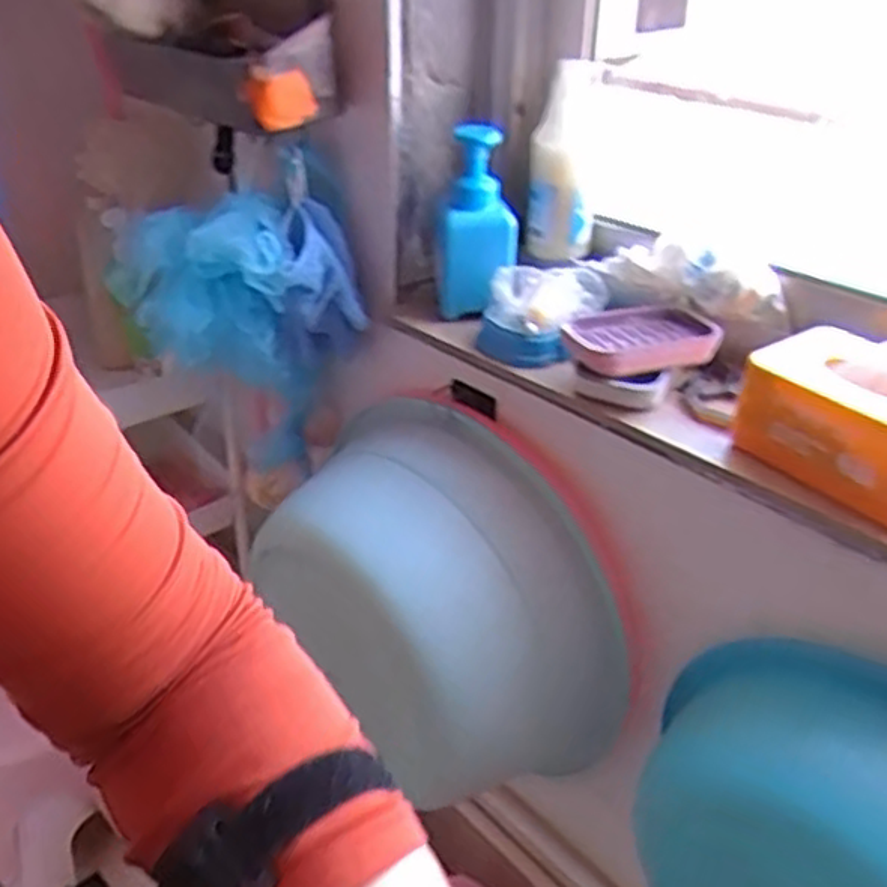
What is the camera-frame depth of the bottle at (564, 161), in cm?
74.9
